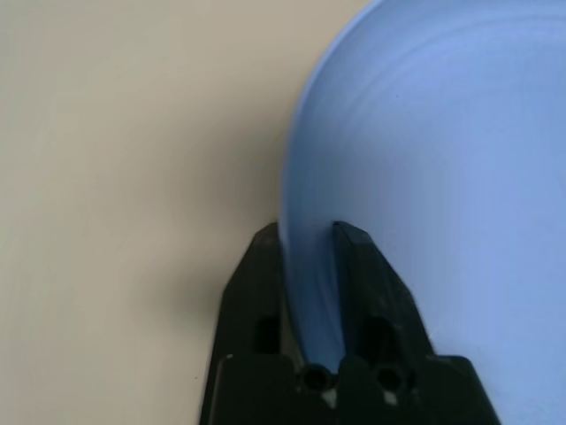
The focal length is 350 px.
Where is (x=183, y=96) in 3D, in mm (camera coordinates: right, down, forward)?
(-41, -47, 141)

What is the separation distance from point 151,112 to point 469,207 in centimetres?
13.3

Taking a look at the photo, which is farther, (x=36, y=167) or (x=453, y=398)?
(x=36, y=167)

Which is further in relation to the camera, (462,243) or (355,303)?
(462,243)

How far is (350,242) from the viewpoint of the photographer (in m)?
0.107

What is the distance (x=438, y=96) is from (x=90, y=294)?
15.7 centimetres

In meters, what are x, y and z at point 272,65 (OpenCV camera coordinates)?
(-0.004, -0.059, 0.140)

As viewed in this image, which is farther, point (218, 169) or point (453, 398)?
point (218, 169)

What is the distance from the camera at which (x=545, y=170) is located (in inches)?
5.47

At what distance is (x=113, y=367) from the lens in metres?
0.131

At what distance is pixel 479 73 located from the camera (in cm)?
13.9

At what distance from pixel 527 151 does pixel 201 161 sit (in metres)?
0.131

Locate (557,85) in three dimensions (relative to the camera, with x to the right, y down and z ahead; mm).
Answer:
(111, -51, 139)

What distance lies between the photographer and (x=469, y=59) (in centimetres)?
13.9

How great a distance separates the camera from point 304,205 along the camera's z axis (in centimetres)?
12.4

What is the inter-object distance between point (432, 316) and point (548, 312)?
0.154 ft

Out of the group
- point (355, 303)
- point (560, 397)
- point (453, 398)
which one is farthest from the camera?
point (560, 397)

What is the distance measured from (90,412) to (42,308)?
44 mm

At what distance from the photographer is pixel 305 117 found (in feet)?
0.429

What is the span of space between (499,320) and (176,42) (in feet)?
0.563

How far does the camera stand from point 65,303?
5.29 inches

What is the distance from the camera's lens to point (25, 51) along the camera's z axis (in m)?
0.148

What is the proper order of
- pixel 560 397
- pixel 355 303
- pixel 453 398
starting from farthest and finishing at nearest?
pixel 560 397
pixel 355 303
pixel 453 398
